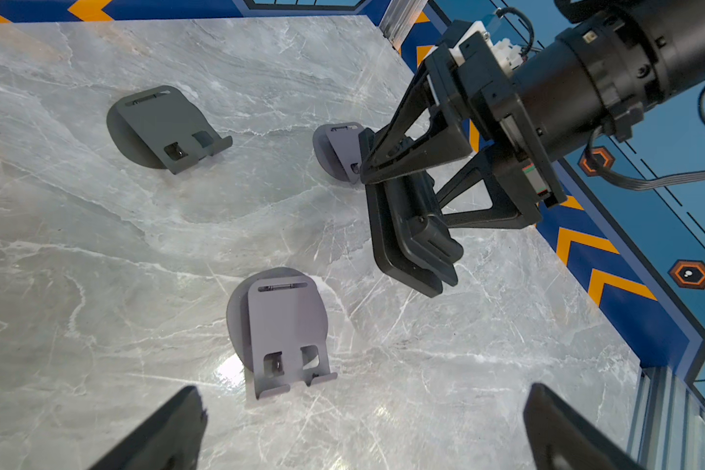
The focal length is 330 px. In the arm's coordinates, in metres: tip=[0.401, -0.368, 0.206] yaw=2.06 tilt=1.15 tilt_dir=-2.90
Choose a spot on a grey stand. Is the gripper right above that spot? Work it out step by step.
Grey stand: pixel (276, 314)
Going straight down, the gripper lands at: (239, 440)
Gap right in the picture ≈ 0.007 m
Gap up in the picture ≈ 0.078 m
Picture right, in the arm's axes = (cos(yaw), sin(yaw)) = (cos(2.06), sin(2.06)) = (-0.470, 0.883)
Picture up, in the arm's axes = (-sin(yaw), cos(yaw)) = (-0.883, -0.470)
Move = gap right × picture right + gap up × picture up = 0.007 × (-0.470, 0.883) + 0.078 × (-0.883, -0.470) = (-0.072, -0.030) m
New position = tip + move = (0.401, -0.368) + (-0.072, -0.030) = (0.329, -0.398) m
Distance to move = √((-0.072)² + (-0.030)²) = 0.078 m
Lined up (within 0.02 m)? 0.078 ≥ 0.02, so no
